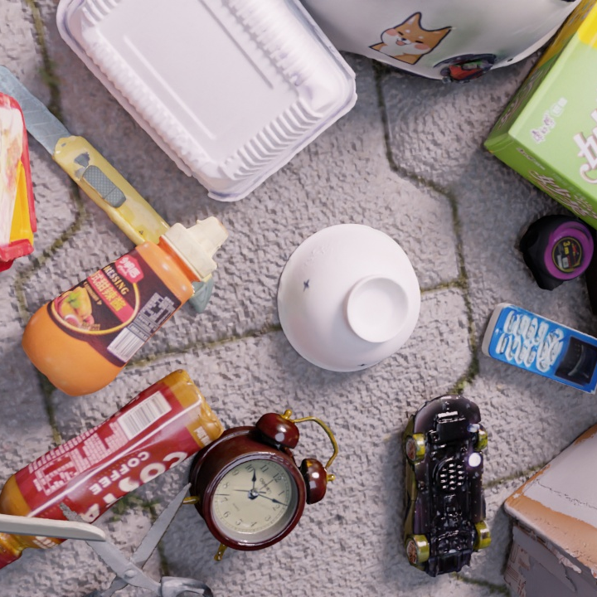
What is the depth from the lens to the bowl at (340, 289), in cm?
57.5
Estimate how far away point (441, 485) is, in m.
0.612
